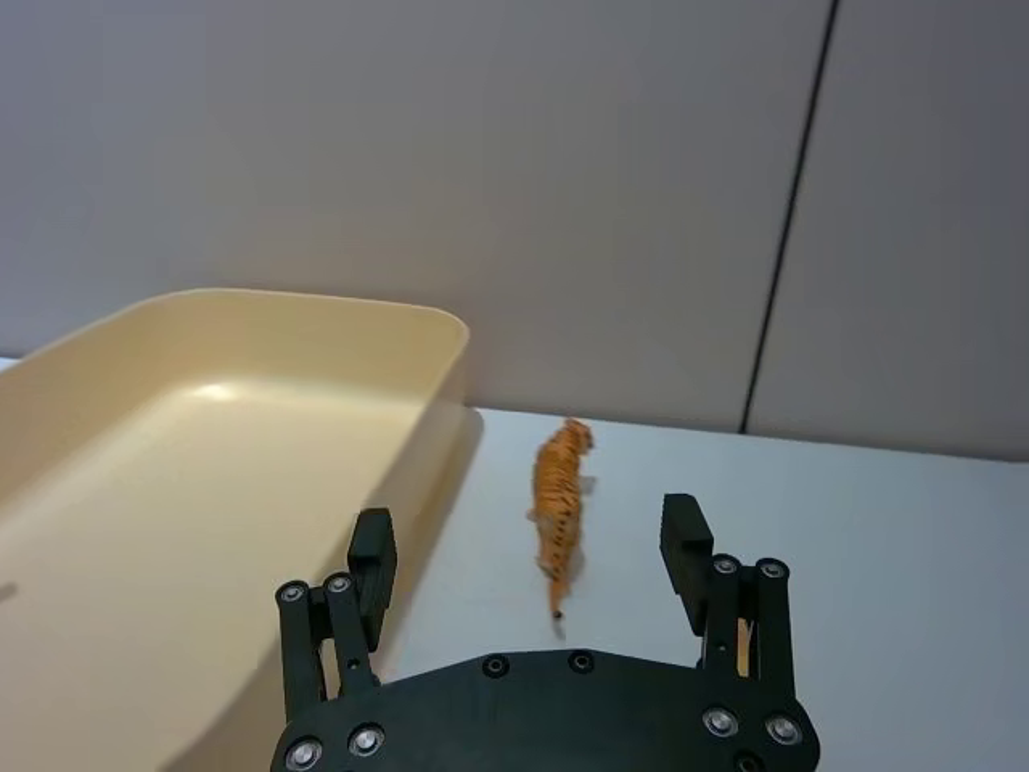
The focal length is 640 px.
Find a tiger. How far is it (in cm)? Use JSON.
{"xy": [558, 489], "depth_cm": 32.1}
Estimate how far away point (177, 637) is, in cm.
30.5
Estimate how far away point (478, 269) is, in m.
0.440
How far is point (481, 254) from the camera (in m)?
0.434
